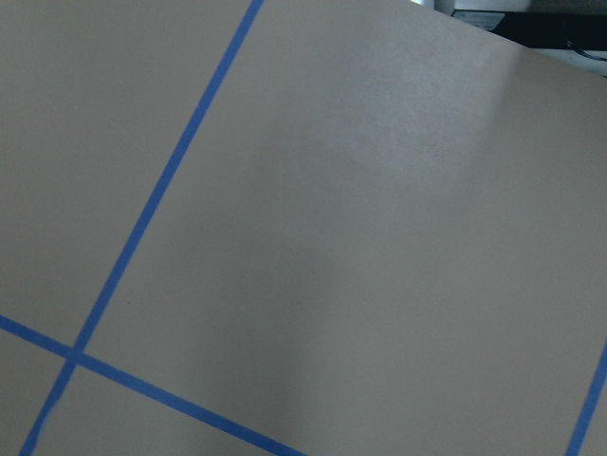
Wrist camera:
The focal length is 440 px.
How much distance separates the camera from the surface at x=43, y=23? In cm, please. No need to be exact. 40
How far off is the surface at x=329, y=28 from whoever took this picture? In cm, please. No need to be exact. 40
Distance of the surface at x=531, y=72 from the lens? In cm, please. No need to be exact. 39
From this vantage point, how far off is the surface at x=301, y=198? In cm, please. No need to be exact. 38
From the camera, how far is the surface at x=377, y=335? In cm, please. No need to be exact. 37
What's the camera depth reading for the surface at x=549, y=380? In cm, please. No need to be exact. 36
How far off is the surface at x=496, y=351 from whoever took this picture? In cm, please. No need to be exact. 36
